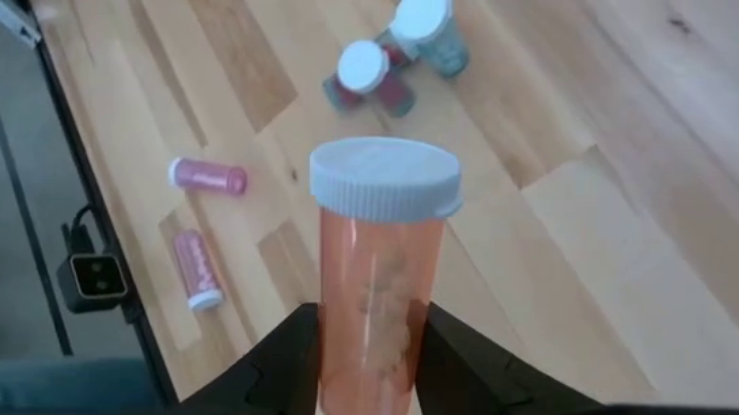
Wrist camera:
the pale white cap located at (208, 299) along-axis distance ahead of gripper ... 21.2 cm
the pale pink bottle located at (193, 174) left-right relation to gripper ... Left
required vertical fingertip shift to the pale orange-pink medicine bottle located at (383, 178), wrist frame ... Up by 4.1 cm
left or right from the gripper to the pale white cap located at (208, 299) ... Left
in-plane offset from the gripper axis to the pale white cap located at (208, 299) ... Left by 9.7 cm / down by 10.3 cm
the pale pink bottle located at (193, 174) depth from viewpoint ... 35.2 cm
